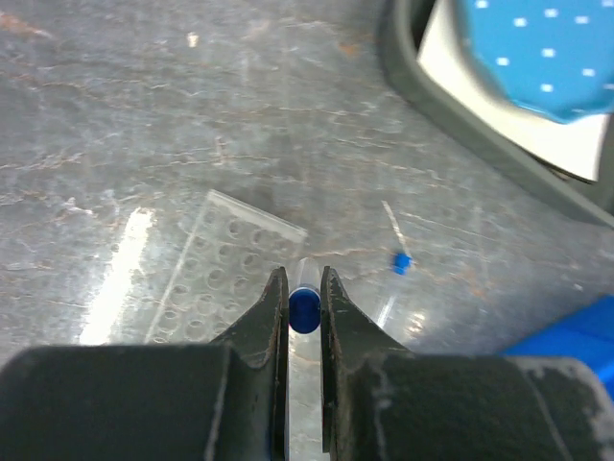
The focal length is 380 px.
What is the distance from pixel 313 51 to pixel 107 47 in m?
0.154

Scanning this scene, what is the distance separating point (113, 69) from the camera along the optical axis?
0.265m

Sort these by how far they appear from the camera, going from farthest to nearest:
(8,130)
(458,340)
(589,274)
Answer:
(589,274), (458,340), (8,130)

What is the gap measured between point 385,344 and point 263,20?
294 millimetres

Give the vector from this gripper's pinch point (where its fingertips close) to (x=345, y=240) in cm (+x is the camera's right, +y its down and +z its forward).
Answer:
(3.0, -1.1, 17.4)

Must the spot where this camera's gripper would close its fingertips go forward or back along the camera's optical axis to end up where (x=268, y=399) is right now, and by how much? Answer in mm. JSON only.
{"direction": "back", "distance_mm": 85}

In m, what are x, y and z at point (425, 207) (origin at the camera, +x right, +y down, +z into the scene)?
(0.104, -0.022, 0.346)

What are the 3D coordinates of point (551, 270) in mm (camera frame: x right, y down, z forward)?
(253, 41, 395)

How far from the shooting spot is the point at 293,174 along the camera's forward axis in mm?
307

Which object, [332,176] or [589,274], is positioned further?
[589,274]

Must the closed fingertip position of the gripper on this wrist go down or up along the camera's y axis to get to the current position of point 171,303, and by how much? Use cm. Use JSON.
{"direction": "down", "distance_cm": 3.5}

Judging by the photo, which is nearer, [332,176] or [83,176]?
[83,176]

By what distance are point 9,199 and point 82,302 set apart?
84 mm

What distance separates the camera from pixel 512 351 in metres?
0.372

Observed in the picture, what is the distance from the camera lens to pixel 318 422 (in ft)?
1.054

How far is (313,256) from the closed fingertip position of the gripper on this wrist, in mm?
166

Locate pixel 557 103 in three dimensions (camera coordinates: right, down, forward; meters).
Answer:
(0.213, -0.111, 0.322)

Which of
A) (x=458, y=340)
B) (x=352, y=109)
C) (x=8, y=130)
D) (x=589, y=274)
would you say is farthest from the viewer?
(x=589, y=274)

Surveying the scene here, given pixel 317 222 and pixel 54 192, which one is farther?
pixel 317 222

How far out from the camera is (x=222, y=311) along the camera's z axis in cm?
29.2

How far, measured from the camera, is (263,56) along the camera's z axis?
297 millimetres

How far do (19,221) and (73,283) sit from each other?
54 millimetres

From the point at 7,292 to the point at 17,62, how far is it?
154mm

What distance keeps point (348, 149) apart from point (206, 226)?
13.4 centimetres

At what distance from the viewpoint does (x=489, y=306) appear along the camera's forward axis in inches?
14.66

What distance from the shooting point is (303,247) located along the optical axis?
0.312m

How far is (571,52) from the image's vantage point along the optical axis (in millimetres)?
324
